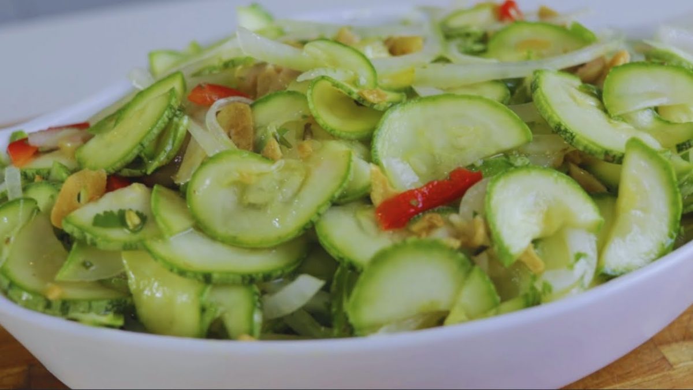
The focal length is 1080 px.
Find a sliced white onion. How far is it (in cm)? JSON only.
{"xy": [506, 69], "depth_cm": 36.4}
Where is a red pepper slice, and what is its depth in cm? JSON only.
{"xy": [424, 199], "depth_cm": 31.0}
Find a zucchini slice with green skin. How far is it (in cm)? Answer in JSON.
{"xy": [224, 259], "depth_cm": 29.9}
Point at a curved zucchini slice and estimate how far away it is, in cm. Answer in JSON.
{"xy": [266, 194], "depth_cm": 31.4}
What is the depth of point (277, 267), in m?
0.299
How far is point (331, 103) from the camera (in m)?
0.341
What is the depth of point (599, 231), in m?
0.309
